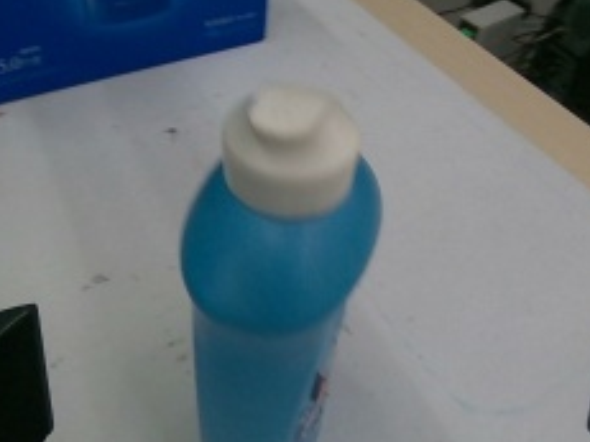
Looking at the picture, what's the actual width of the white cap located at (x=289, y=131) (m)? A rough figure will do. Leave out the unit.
0.03

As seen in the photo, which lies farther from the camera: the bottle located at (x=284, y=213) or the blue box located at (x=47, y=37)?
blue box

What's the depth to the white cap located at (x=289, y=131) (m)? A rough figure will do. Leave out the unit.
0.11

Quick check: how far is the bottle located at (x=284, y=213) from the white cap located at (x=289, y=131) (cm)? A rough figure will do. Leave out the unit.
2

